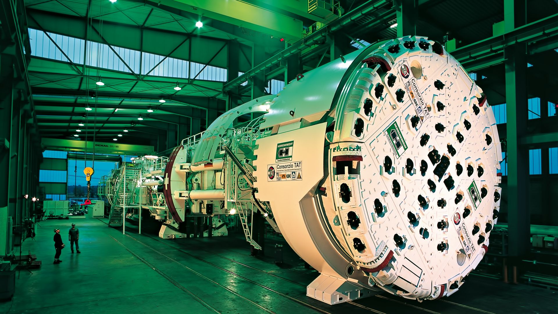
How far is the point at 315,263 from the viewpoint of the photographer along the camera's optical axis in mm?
7609

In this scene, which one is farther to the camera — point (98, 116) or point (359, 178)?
point (98, 116)

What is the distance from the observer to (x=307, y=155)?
6898 millimetres

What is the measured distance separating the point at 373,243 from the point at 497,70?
58.8 ft

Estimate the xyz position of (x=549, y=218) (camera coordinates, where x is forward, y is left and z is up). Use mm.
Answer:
(26234, -19312, -4410)

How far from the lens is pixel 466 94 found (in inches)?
317

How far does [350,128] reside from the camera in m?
6.27

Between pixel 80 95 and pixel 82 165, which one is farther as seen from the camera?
pixel 82 165

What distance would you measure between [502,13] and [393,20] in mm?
4693

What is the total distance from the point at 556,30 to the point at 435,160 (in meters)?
6.82

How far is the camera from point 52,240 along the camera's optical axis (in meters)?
20.0

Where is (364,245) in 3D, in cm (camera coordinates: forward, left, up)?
(623, -146, -150)

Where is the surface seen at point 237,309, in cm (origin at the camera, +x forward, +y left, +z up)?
(748, 85, -310)

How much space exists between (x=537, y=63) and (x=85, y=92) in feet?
93.5

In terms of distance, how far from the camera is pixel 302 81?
27.2ft

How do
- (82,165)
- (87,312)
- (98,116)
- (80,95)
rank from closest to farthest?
(87,312), (80,95), (98,116), (82,165)

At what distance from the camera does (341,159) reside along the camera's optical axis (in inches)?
245

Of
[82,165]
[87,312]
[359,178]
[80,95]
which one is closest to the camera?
[359,178]

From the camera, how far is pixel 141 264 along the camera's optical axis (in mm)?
12625

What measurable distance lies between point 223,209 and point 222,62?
47.5 ft

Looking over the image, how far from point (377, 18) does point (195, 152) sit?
962 centimetres

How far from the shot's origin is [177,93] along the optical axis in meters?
29.5

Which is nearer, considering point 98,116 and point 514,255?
point 514,255
